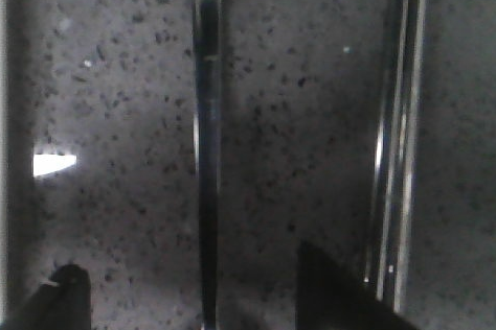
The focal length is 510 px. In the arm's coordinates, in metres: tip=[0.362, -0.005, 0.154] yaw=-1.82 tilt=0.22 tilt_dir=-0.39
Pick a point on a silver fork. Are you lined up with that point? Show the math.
Silver fork: pixel (208, 182)
Where the gripper would land: (195, 252)
Offset right in the picture: about 0.004 m
Offset up in the picture: about 0.020 m
Picture right, in the arm's axes = (cos(yaw), sin(yaw)) = (cos(-1.82), sin(-1.82)) = (-0.247, -0.969)
Picture up, in the arm's axes = (-sin(yaw), cos(yaw)) = (0.969, -0.247)
Move = offset right * picture right + offset up * picture up = 0.004 * (-0.247, -0.969) + 0.020 * (0.969, -0.247) = (0.018, -0.009) m
Goal = tip + move = (0.362, -0.005) + (0.018, -0.009) = (0.380, -0.014) m
Distance to move = sqrt(0.018^2 + (-0.009)^2) = 0.02012 m
Lined up (within 0.02 m)? 0.02012 >= 0.02, so no
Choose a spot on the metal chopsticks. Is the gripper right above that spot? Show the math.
Metal chopsticks: pixel (400, 108)
Where the gripper would land: (195, 252)
Offset right in the picture: about 0.058 m
Offset up in the picture: about 0.040 m
Picture right, in the arm's axes = (cos(yaw), sin(yaw)) = (cos(-1.82), sin(-1.82)) = (-0.247, -0.969)
Picture up, in the arm's axes = (-sin(yaw), cos(yaw)) = (0.969, -0.247)
Move = offset right * picture right + offset up * picture up = 0.058 * (-0.247, -0.969) + 0.040 * (0.969, -0.247) = (0.024, -0.066) m
Goal = tip + move = (0.362, -0.005) + (0.024, -0.066) = (0.386, -0.071) m
Distance to move = sqrt(0.024^2 + (-0.066)^2) = 0.070 m
Lined up (within 0.02 m)? 0.070 >= 0.02, so no
